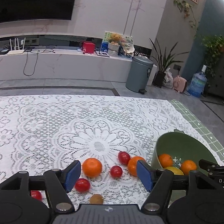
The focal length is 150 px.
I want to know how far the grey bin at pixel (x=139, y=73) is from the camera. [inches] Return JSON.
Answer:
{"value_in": 64.5}
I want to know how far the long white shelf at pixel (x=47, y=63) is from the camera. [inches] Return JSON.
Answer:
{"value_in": 58.0}
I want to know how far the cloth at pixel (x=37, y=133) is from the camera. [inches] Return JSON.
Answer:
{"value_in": 15.3}
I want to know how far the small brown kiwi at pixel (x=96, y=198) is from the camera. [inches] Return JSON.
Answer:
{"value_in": 10.4}
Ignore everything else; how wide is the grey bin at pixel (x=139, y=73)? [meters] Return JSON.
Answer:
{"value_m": 0.248}
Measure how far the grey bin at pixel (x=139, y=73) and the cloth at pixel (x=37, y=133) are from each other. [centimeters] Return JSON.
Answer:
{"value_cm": 151.1}
